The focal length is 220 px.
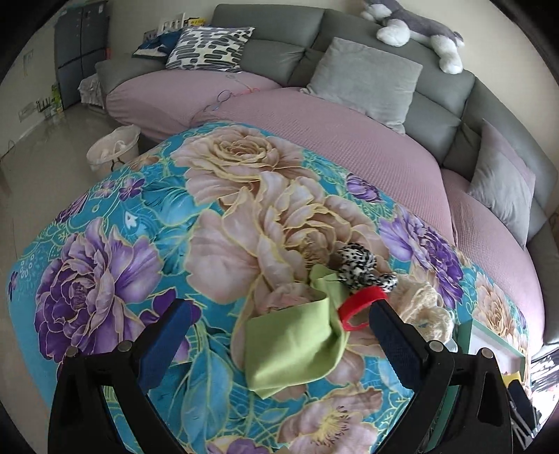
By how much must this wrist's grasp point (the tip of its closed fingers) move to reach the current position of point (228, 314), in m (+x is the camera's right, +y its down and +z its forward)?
(-0.048, 0.037, 0.064)

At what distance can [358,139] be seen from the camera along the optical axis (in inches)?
18.45

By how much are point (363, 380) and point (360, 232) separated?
7.61 inches

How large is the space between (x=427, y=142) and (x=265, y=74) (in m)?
0.79

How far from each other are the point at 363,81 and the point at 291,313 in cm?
78.6

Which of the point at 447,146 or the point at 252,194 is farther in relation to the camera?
the point at 447,146

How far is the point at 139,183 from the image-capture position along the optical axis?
10.10 inches

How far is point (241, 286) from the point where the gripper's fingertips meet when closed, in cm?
9.2

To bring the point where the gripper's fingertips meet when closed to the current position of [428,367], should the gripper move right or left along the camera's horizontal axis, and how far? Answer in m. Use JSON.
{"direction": "right", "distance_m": 0.057}

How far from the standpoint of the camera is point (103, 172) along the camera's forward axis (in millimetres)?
567

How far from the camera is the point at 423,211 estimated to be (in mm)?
369

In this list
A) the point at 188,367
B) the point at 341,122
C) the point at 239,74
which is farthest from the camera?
the point at 239,74

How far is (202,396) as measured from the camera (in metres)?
0.14

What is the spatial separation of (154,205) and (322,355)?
0.26 m

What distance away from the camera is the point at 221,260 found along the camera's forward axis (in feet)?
0.73

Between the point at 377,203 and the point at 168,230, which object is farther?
the point at 377,203

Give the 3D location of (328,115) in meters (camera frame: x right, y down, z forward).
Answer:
(0.143, -0.354, 0.524)

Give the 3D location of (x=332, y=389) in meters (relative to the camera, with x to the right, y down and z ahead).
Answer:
(0.052, 0.145, 0.168)

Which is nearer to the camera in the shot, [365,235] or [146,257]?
[146,257]

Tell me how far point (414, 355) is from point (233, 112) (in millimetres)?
573

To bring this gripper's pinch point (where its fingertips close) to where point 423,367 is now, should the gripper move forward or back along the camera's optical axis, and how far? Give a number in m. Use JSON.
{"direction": "back", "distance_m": 0.074}

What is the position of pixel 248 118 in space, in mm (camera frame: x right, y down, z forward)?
(-70, -288, 447)

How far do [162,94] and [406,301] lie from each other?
35.27 inches

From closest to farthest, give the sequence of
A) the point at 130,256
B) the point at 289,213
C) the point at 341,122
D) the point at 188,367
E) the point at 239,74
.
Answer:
the point at 188,367 < the point at 130,256 < the point at 289,213 < the point at 341,122 < the point at 239,74

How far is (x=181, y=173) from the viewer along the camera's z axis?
0.28m

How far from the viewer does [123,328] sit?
15.9 cm

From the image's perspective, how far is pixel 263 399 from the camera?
15.5 cm
